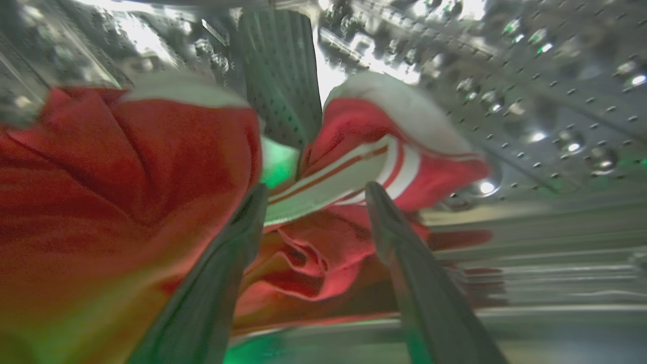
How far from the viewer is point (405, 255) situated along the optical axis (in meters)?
0.072

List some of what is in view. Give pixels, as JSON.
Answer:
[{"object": "drum", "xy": [530, 101]}]

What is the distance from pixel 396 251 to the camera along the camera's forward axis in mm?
74
